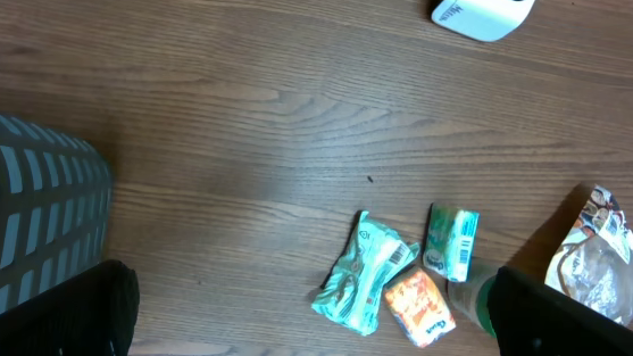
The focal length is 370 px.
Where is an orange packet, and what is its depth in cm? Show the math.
Location: (417, 305)
Opposite edges: (399, 321), (440, 294)
Size in the image = √((440 − 399)² + (321 − 294)²) = 49 px
Actual size ≈ 5.4 cm
Distance from the camera = focal length × actual size ÷ size in the image = 370 × 5.4 ÷ 49 = 40.8 cm
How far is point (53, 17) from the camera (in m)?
0.380
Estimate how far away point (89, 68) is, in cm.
38.4
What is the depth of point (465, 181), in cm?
44.3
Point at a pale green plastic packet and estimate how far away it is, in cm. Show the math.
Location: (380, 254)
Opposite edges: (339, 323), (391, 228)
Size in the image = √((391 − 339)² + (323 − 228)²) = 108 px
Actual size ≈ 11.4 cm
Distance from the camera = focal length × actual size ÷ size in the image = 370 × 11.4 ÷ 108 = 39.1 cm
